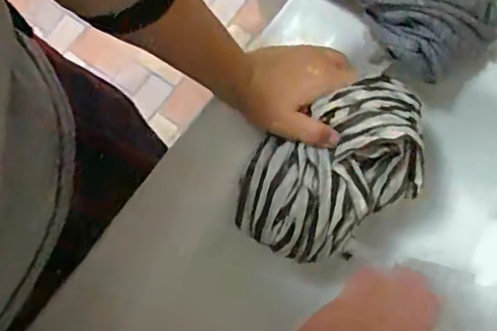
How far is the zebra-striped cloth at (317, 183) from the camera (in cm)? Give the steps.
Endpoints: (254, 240), (415, 95)
True size ≈ 18.5 cm
Size in the image = √((415 − 254)² + (240 − 95)²) = 217 px
Focal length ≈ 560 px
Depth = focal length × true size ÷ size in the image = 560 × 18.5 ÷ 217 = 47.7 cm
